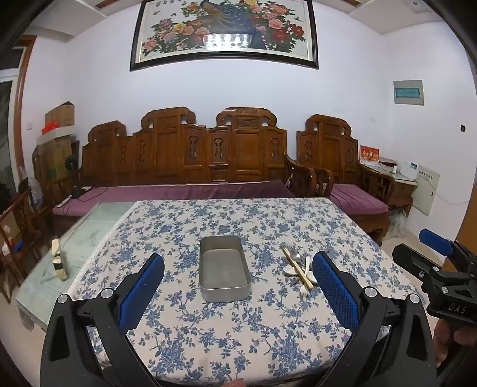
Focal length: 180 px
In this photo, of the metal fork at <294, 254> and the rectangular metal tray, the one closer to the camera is the rectangular metal tray.
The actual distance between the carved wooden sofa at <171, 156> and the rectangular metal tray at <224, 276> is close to 1.307 m.
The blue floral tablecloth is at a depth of 0.306 m.
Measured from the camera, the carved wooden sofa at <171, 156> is 1.495 m away.
